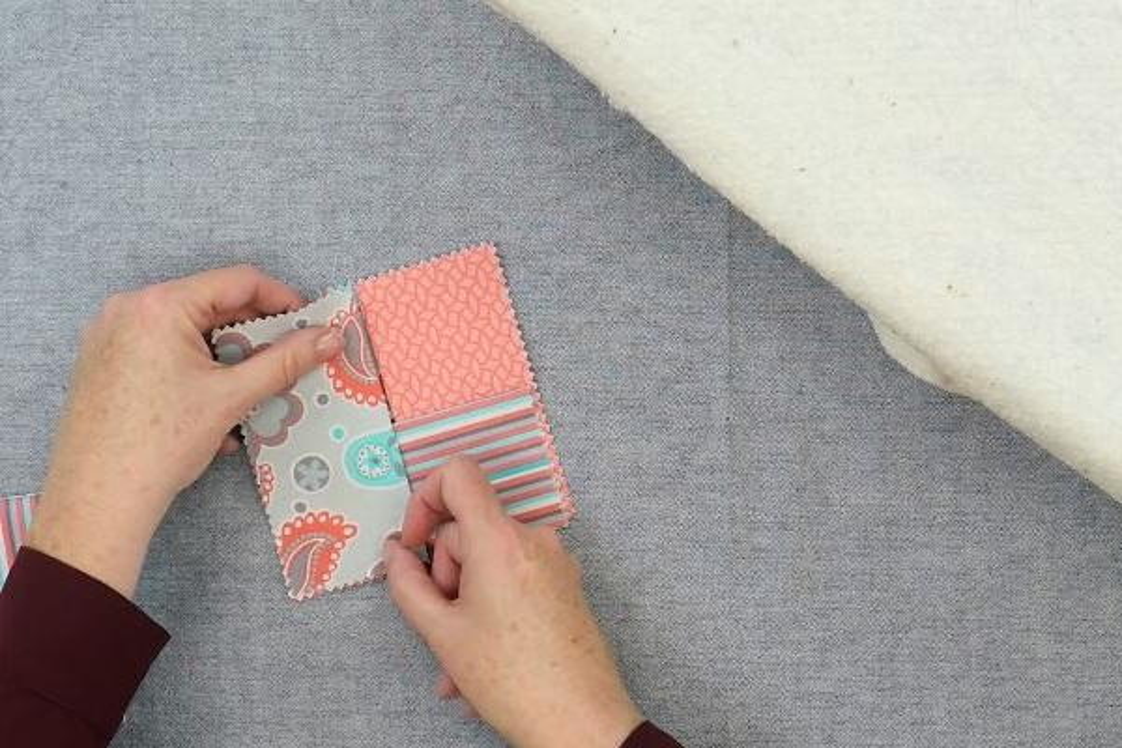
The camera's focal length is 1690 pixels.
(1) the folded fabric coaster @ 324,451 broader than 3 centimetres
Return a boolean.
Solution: True
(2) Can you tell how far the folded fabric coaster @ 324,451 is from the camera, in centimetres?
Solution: Maybe 74.8 centimetres.
